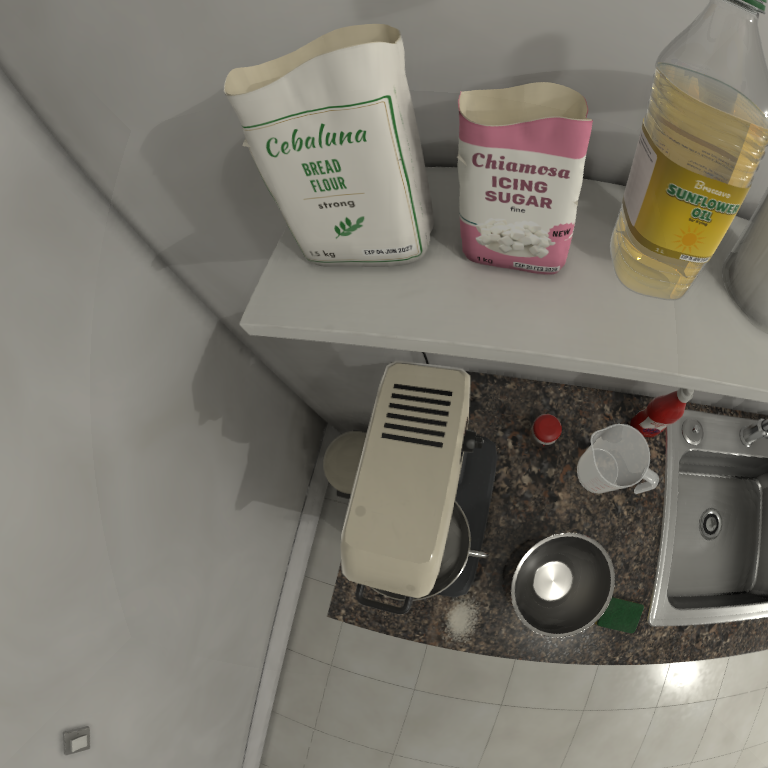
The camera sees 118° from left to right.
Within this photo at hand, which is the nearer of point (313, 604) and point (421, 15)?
point (421, 15)

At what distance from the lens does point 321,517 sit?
1.70 metres

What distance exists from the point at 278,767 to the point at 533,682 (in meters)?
1.38

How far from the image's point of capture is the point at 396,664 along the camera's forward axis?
134.3cm

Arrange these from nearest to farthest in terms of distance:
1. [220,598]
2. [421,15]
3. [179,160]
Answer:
[421,15] < [179,160] < [220,598]

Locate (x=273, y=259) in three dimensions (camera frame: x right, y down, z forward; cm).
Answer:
(-11.7, -13.2, 37.1)

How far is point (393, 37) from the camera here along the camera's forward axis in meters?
0.18

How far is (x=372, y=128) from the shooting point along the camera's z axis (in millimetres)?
198

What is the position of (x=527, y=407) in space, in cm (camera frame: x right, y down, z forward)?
(32.3, 5.3, 80.1)

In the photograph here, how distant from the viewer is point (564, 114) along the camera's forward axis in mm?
203

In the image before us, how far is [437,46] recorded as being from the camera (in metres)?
0.25

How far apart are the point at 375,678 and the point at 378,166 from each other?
6.054ft

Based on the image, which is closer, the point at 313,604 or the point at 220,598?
the point at 220,598

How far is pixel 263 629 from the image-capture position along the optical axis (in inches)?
49.88

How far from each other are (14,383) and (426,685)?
5.849 ft

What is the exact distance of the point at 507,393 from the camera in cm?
82.5

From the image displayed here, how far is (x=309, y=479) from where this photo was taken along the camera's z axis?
62.16 inches

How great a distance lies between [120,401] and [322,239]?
0.62 meters

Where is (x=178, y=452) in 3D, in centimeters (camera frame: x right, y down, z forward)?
(-51.4, 17.1, 82.9)

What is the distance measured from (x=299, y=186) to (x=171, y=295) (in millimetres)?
654

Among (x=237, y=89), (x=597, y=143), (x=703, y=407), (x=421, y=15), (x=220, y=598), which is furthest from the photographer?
(x=220, y=598)

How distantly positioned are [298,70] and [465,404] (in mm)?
410

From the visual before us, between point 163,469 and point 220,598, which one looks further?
point 220,598
